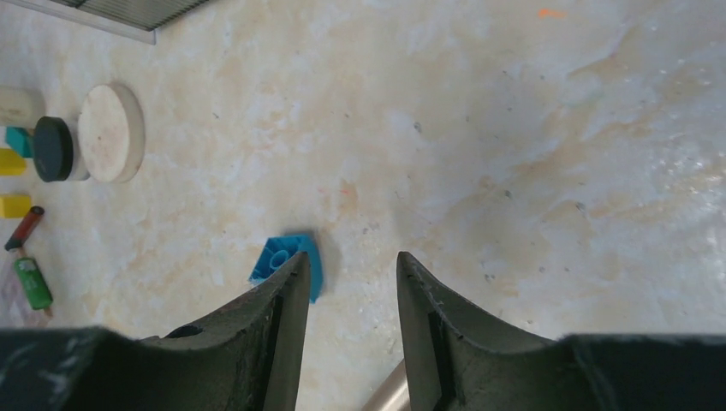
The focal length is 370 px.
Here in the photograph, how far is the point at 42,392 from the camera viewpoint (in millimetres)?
30

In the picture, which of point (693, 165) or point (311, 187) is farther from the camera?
point (311, 187)

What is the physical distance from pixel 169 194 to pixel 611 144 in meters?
0.30

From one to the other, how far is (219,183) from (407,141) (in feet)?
0.49

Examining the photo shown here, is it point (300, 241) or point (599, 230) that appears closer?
point (599, 230)

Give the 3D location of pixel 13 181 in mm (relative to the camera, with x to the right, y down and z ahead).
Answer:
(-450, -35, 471)

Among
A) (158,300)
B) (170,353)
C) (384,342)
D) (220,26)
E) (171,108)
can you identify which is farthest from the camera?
(158,300)

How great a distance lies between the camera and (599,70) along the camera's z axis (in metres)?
0.15

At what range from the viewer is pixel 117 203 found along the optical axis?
0.35 meters

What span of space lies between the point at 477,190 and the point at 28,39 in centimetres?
52.1

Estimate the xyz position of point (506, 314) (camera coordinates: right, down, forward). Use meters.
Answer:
(0.069, 0.051, 0.177)

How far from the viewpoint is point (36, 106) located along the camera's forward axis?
40.0cm

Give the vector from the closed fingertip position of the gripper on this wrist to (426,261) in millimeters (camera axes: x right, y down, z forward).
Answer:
(37, 8, 46)

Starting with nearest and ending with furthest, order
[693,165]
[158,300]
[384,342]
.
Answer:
[693,165]
[384,342]
[158,300]

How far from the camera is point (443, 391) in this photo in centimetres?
6.8

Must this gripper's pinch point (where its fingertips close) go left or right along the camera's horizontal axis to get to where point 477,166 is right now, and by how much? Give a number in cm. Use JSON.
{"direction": "right", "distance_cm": 5.9}

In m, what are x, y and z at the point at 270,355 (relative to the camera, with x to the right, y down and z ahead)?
(-0.020, 0.032, 0.081)

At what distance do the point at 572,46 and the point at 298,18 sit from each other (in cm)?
15.2

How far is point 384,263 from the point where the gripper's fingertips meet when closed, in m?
0.06

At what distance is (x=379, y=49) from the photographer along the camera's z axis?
198mm

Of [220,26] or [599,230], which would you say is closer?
[599,230]

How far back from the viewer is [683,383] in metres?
0.03

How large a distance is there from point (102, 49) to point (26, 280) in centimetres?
30.0

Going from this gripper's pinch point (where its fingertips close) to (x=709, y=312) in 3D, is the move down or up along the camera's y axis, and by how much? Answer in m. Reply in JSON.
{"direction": "down", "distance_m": 0.019}

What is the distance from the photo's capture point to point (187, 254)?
0.981 ft

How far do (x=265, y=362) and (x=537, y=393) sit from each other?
2.17 inches

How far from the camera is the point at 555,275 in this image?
0.17 metres
